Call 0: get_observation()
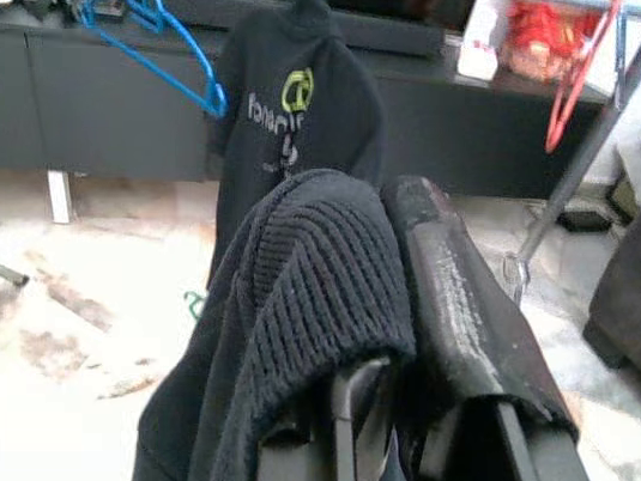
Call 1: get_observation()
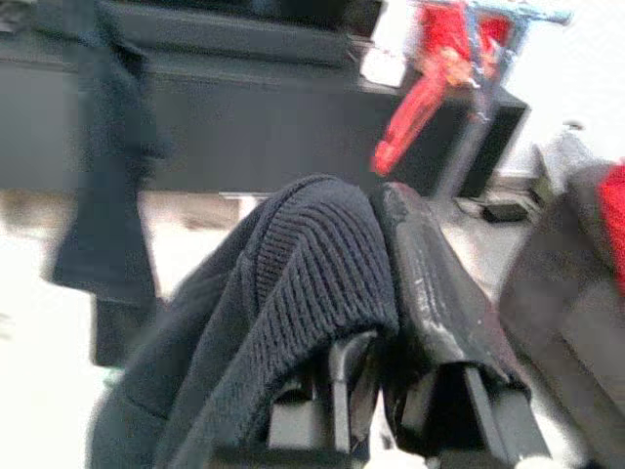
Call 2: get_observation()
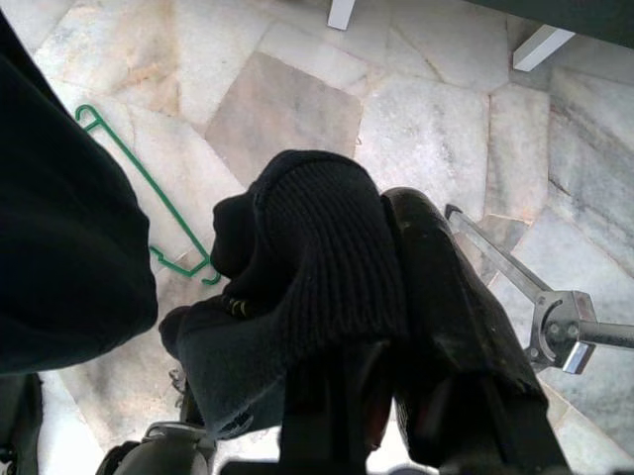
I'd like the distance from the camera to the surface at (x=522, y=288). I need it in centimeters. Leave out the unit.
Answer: 47.4
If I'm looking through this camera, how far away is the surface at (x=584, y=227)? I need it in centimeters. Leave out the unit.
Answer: 81.9
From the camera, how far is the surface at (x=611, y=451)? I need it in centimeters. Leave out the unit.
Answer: 74.7
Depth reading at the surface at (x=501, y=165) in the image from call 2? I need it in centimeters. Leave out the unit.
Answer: 80.8
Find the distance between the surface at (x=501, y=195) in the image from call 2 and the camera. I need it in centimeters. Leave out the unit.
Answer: 79.6
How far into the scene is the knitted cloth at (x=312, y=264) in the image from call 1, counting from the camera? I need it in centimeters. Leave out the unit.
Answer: 6.2
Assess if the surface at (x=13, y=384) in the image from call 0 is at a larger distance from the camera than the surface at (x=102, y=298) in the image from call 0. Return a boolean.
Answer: false
